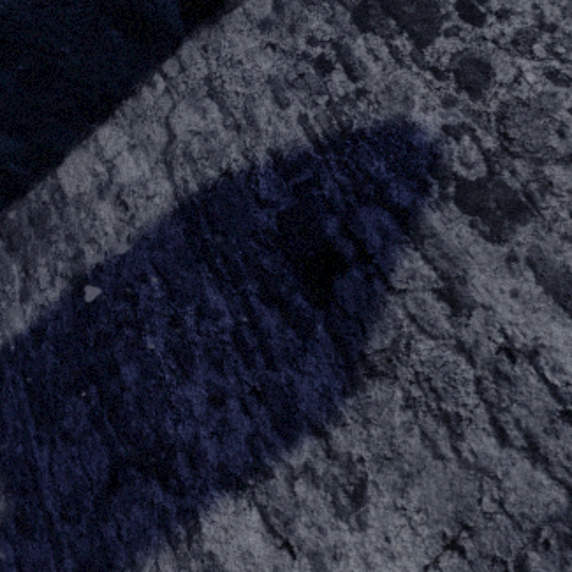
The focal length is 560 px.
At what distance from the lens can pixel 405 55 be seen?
231 centimetres

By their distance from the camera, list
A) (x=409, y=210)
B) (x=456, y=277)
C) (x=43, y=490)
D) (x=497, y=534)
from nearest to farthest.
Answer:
(x=497, y=534), (x=456, y=277), (x=409, y=210), (x=43, y=490)

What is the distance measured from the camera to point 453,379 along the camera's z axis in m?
1.99

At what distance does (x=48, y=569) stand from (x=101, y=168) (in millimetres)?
1926

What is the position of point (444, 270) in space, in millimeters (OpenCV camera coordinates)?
(599, -65, 2073)

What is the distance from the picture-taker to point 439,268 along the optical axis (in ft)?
6.83

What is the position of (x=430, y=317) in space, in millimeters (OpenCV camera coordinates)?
(541, 112, 2067)

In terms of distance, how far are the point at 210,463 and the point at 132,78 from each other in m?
2.01

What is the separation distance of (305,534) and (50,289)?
1822 mm

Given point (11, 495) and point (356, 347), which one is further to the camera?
point (11, 495)

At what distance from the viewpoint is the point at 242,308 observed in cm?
247

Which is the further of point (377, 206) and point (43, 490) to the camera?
point (43, 490)

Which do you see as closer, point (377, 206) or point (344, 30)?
point (377, 206)

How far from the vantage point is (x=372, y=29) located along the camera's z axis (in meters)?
2.41

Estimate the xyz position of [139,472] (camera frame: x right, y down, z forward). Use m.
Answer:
(-0.62, 0.80, 2.57)

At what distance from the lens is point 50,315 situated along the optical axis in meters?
3.02

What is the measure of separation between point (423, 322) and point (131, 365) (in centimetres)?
139

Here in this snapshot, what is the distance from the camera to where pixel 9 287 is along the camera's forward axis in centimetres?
321

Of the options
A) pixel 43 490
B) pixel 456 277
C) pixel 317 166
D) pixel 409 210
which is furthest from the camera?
pixel 43 490

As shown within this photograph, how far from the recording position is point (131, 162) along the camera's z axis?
2.96m

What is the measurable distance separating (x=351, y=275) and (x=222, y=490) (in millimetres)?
1006

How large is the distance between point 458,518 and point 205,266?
1.46 m

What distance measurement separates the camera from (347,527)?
6.84 feet
